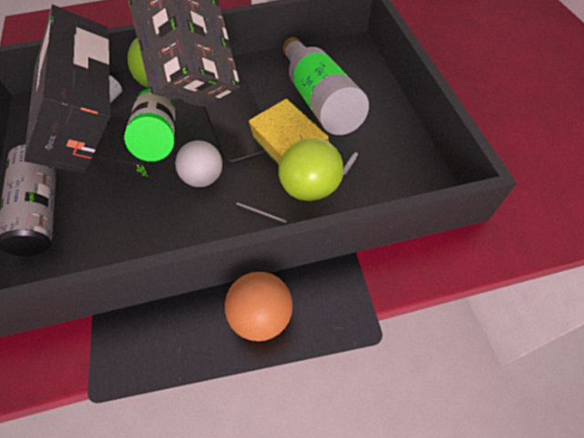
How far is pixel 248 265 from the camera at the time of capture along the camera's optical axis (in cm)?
43.2

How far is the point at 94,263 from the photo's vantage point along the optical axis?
467 millimetres

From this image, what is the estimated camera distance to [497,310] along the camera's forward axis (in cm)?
115.1

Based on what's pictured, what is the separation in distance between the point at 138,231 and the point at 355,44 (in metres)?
0.46

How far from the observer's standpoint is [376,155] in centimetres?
54.6

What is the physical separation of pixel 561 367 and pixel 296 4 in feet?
4.00

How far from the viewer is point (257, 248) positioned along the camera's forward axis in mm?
406

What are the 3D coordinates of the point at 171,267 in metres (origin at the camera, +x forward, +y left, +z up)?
(0.394, 0.116, -0.046)

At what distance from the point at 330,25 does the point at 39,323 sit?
58.4 cm

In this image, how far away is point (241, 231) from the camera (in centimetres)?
48.7

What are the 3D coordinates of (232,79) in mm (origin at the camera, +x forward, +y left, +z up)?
(488, 71, 168)

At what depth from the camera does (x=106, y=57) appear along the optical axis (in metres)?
0.49

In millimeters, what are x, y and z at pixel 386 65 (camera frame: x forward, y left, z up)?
(641, -148, 240)

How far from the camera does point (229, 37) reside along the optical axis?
2.075ft

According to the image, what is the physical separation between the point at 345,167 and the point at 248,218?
14.1 centimetres

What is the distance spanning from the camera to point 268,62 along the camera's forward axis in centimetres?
65.0

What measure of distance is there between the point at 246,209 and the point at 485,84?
0.41 metres

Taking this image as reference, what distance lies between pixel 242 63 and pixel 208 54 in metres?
0.20
